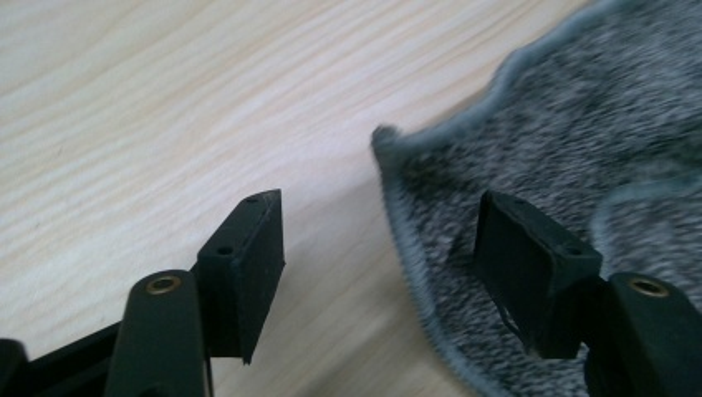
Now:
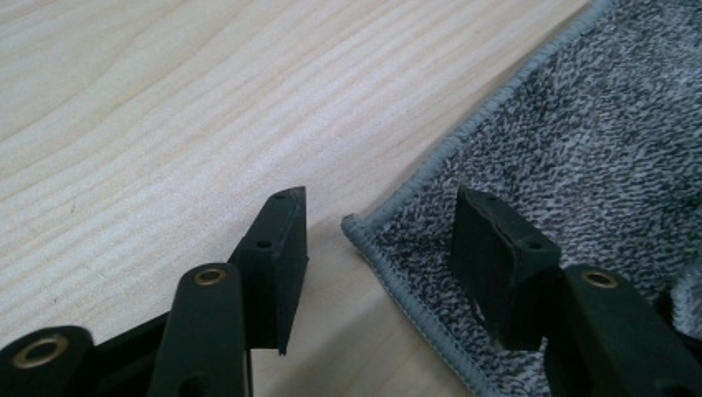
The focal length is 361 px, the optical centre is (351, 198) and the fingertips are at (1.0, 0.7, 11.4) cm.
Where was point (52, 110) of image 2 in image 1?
[49, 70]
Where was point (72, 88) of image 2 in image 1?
[69, 52]
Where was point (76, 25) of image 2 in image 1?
[78, 2]
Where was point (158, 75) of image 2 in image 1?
[146, 43]
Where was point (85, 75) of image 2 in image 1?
[82, 41]
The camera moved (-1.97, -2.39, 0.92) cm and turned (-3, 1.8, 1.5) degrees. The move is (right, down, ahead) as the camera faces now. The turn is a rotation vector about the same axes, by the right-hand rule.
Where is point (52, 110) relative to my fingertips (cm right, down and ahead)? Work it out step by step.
Match in image 1: (49, 70)
Lens distortion: small
Corrected for the turn = (49, 70) rotated by (3, -1.8, -1.5) degrees = (19, 53)
Shift in y = 53 - 110 = -57 px
Pixels from centre = 53 - 198 = -145 px
Depth = (focal length * move down - pixels from centre * move ahead) / shift = (361 * (-2.39) - (-145) * 0.92) / (-57) = (-862.79 - (-133.4)) / (-57) = -729.39 / (-57) = 12.8 cm
Right of the camera = (x - centre x) * depth / focal length = (52 - 351) * 12.8 / 361 = -10.6 cm
Down from the camera = (y - centre y) * depth / focal length = (110 - 198) * 12.8 / 361 = -3.1 cm
From the fingertips = (right, down, depth) - fingertips = (-10.6, -3.1, 12.8) - (1.0, 0.7, 11.4) = (-11.6, -3.8, 1.4) cm
Between the fingers? no
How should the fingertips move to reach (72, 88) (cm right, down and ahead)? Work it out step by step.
Match in image 1: (69, 52)
Lens distortion: small
Corrected for the turn = (69, 52) rotated by (3, -1.8, -1.5) degrees = (39, 33)
Shift in y = 33 - 88 = -55 px
Pixels from centre = 33 - 198 = -165 px
Depth = (focal length * move down - pixels from centre * move ahead) / shift = (361 * (-2.39) - (-165) * 0.92) / (-55) = (-862.79 - (-151.8)) / (-55) = -710.99 / (-55) = 12.9 cm
Right of the camera = (x - centre x) * depth / focal length = (72 - 351) * 12.9 / 361 = -10.0 cm
Down from the camera = (y - centre y) * depth / focal length = (88 - 198) * 12.9 / 361 = -3.9 cm
From the fingertips = (right, down, depth) - fingertips = (-10.0, -3.9, 12.9) - (1.0, 0.7, 11.4) = (-11.0, -4.6, 1.5) cm
Between the fingers? no
